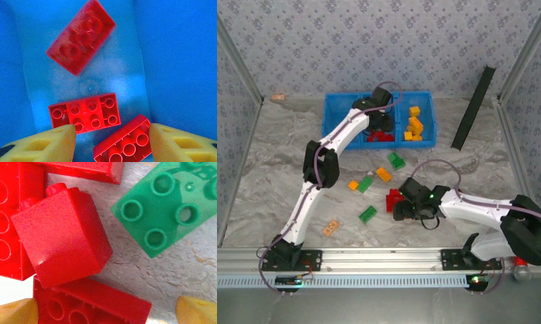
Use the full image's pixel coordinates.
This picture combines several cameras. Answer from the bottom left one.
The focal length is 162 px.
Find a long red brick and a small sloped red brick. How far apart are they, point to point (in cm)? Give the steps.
Long red brick: at (93, 314), depth: about 8.2 cm
Small sloped red brick: at (62, 236), depth: about 7.0 cm
Gap across the image: about 4.1 cm
Depth gap = 8.2 - 7.0 = 1.2 cm
Straight-line distance = sqrt(gap across the image^2 + depth gap^2) = sqrt(4.1^2 + 1.2^2) = 4.3 cm
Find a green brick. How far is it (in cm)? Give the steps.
Pixel: (175, 199)
Edges: (160, 162), (208, 219)
Size in the image = sqrt((208 - 160)^2 + (219 - 162)^2) = 75 px
Actual size: about 3.1 cm
Depth = focal length * actual size / size in the image = 162 * 3.1 / 75 = 6.7 cm
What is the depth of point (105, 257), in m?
0.08
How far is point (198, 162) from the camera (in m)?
0.07
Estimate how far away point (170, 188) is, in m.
0.06
